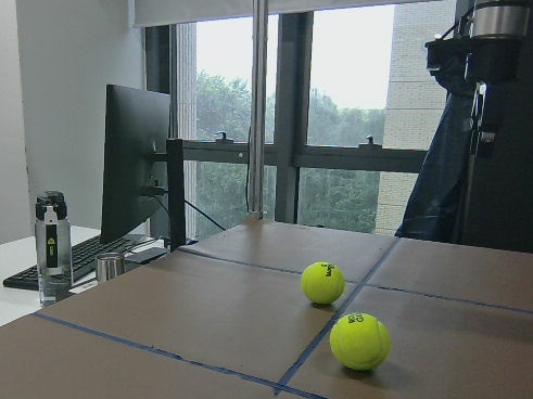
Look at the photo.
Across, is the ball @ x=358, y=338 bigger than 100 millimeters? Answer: No.
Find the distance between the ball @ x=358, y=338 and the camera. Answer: 57.7 centimeters.
